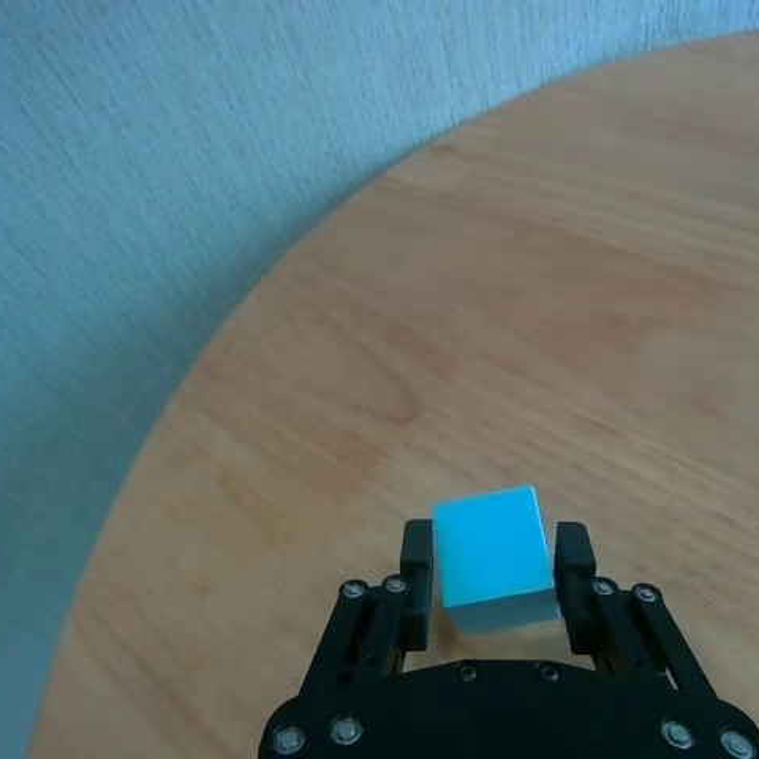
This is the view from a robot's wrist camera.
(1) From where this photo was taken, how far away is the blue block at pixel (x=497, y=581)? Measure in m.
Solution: The depth is 0.156 meters.
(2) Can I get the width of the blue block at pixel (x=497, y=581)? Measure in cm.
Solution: Probably around 2.8 centimeters.
